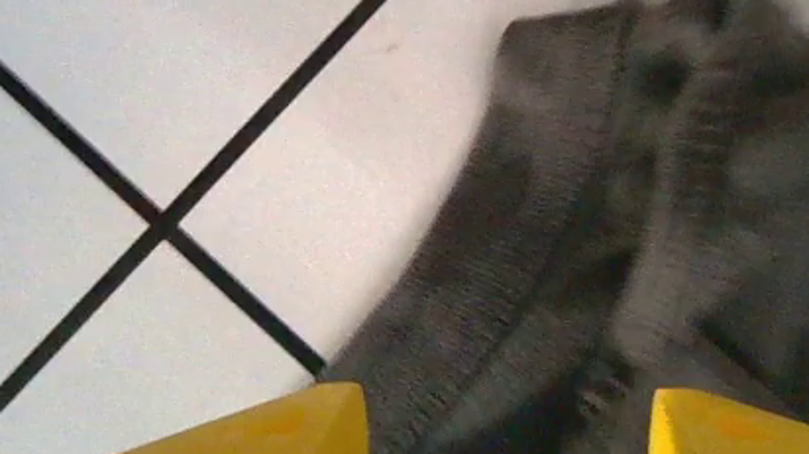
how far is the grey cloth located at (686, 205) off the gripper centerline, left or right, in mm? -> Right: 32 millimeters.
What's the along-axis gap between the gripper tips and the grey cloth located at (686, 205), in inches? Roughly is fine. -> 2 inches.
